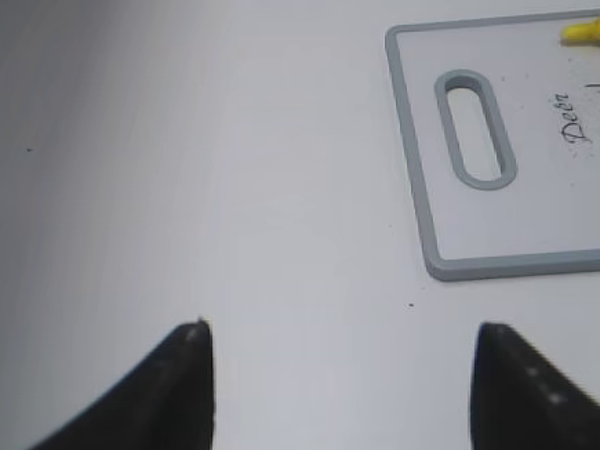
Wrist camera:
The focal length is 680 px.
pixel (381, 54) z-depth:
52.9 cm.
estimated 3D distance, pixel (578, 187) to pixel (381, 54):
18.7 cm.
pixel (71, 340) camera distance:
39.8 cm.
spatial distance pixel (342, 68) to pixel (520, 28):
14.7 cm.
